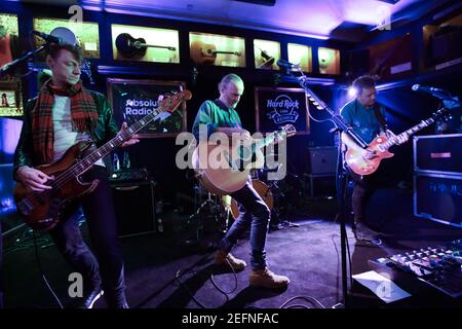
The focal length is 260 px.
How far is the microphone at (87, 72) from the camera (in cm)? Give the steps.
Opposite edges: (84, 59), (90, 85)
Real size across the line of sight ≈ 40.1 cm
Apparent size = √((90 − 84)² + (85 − 59)²) = 27 px
Depth = focal length × real size ÷ apparent size = 260 × 40.1 ÷ 27 = 386.1 cm
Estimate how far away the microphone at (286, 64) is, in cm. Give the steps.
Opposite edges: (276, 61), (297, 69)
Real size across the line of sight ≈ 17.2 cm
Apparent size = √((297 − 276)² + (69 − 61)²) = 22 px
Depth = focal length × real size ÷ apparent size = 260 × 17.2 ÷ 22 = 203.3 cm
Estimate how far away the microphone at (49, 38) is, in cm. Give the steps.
Opposite edges: (32, 32), (62, 40)
Real size across the line of sight ≈ 20.3 cm
Apparent size = √((62 − 32)² + (40 − 32)²) = 31 px
Depth = focal length × real size ÷ apparent size = 260 × 20.3 ÷ 31 = 170.3 cm
